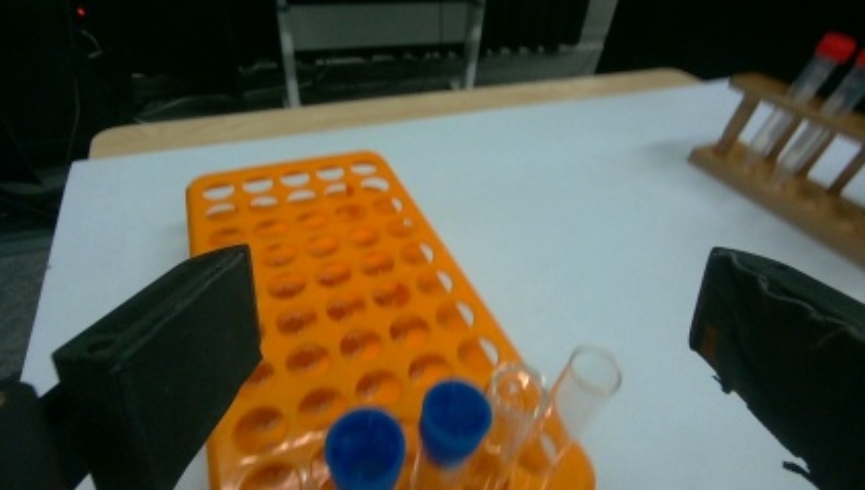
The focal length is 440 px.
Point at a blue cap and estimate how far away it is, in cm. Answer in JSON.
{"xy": [364, 444], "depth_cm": 9.2}
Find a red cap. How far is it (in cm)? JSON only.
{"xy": [837, 45], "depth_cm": 32.6}
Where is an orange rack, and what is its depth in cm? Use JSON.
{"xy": [380, 325], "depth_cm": 19.8}
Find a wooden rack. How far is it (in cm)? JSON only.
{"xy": [812, 205], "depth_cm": 37.5}
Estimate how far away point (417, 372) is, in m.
0.184
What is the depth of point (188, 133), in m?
0.431
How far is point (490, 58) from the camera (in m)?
2.393
